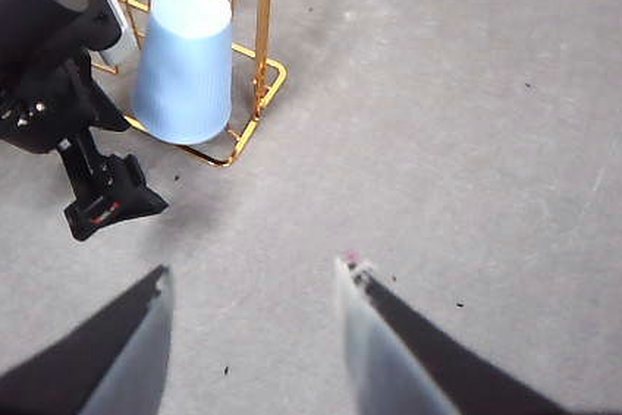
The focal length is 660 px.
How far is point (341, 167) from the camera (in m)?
0.570
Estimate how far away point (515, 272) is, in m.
0.529
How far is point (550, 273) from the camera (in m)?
0.531
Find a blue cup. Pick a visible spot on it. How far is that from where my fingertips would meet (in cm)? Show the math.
Where the fingertips would meet: at (266, 280), depth ≈ 13.4 cm
Blue cup: at (182, 96), depth ≈ 48.1 cm
Forward = object depth − fingertip depth = 48.1 − 13.4 = 34.7 cm
Right of the fingertips ≈ -6.1 cm
Down from the fingertips ≈ -6.8 cm
Total distance = √(forward² + right² + down²) = √(34.7² + (-6.1)² + (-6.8)²) = 35.9 cm
